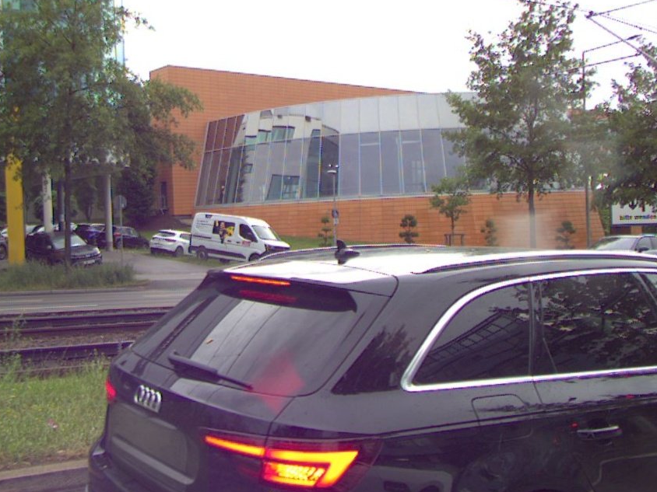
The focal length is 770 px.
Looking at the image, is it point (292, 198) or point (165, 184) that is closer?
point (292, 198)

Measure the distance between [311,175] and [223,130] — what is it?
14.8 meters

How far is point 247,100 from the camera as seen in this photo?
68506 mm

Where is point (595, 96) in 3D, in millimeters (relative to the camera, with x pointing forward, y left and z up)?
(39080, -12677, 6962)

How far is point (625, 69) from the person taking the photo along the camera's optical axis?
47527 millimetres

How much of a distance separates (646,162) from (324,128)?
21.6 meters

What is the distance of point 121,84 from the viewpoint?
23.8m

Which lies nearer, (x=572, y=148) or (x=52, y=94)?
(x=52, y=94)

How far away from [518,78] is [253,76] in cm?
3535

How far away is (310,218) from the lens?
56.1 metres

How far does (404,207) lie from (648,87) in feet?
54.4

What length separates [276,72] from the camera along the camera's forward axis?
70887 mm

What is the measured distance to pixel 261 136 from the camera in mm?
59784

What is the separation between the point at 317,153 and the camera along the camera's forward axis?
260 ft

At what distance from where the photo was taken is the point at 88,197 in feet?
221

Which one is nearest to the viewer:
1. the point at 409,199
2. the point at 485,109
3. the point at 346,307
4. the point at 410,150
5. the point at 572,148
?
the point at 346,307

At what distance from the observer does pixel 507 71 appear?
137ft

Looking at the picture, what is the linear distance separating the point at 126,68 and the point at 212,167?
137 ft

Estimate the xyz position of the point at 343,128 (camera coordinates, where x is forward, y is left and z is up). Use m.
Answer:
(57.68, -0.97, 8.40)

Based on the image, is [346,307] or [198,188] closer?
[346,307]

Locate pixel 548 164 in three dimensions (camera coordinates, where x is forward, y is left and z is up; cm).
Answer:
(4203, -1127, 413)

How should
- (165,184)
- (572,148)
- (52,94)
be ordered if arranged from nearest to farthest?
(52,94) → (572,148) → (165,184)

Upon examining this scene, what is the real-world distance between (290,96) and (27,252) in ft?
165
